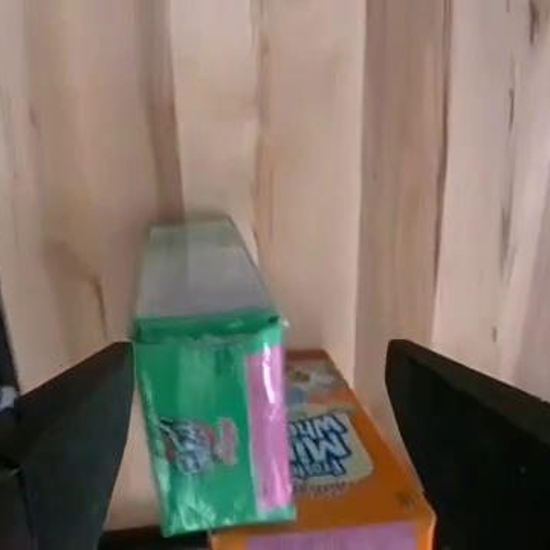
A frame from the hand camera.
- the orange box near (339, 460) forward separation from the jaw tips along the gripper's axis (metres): 0.058
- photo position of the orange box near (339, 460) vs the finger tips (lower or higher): lower
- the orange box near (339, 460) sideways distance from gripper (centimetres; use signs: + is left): -3.5
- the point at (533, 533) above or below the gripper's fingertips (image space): below
